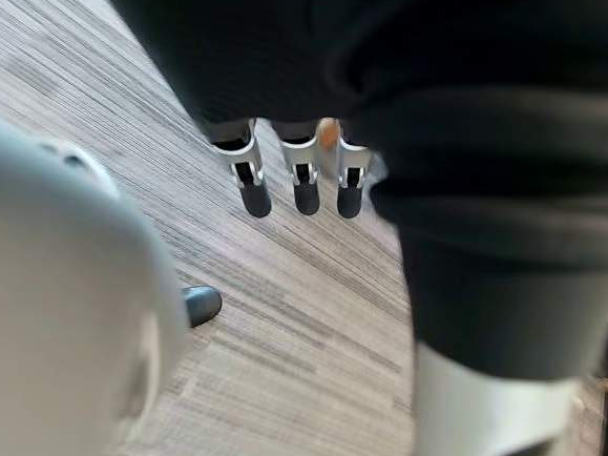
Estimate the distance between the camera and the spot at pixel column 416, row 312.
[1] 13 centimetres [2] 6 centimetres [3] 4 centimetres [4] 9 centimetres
[2]
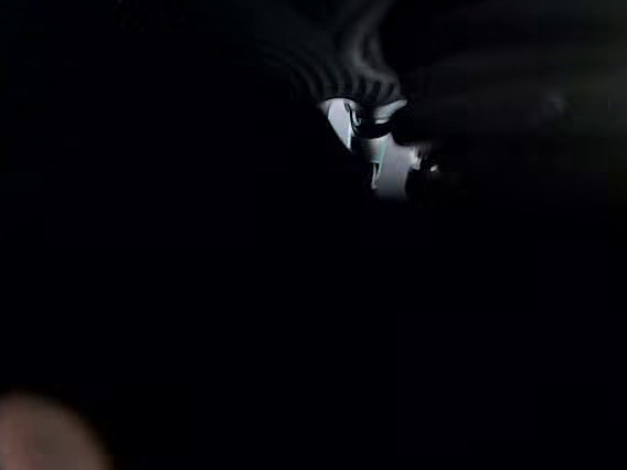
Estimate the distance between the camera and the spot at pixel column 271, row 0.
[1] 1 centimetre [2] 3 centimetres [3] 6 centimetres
[3]
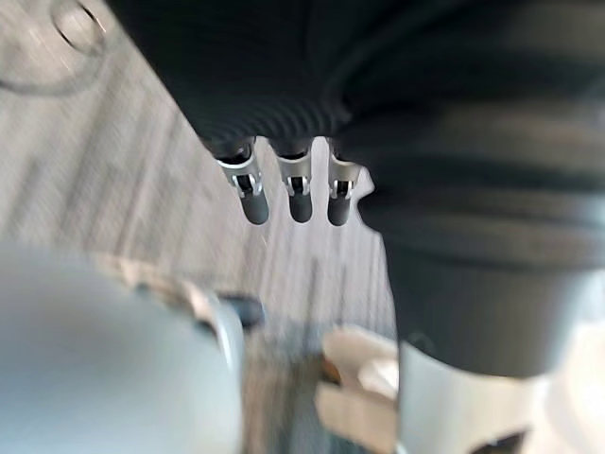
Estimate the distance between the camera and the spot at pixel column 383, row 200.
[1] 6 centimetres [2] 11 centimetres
[1]
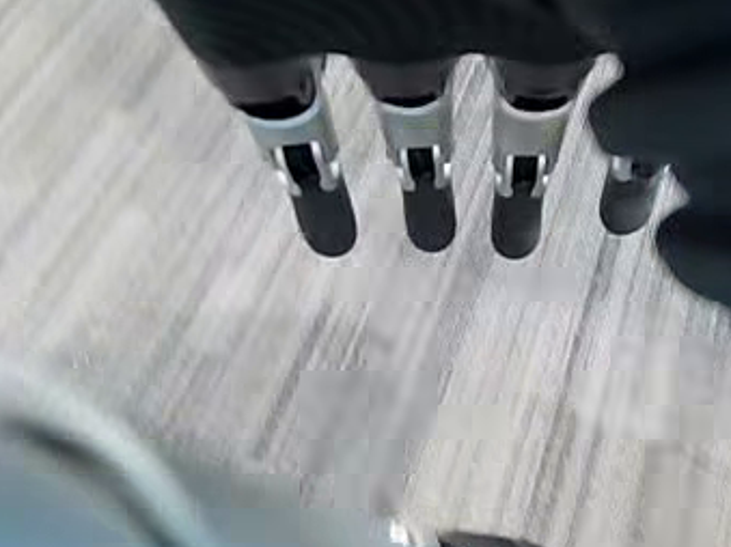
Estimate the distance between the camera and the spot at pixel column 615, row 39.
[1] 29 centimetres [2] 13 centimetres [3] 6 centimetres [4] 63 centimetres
[3]
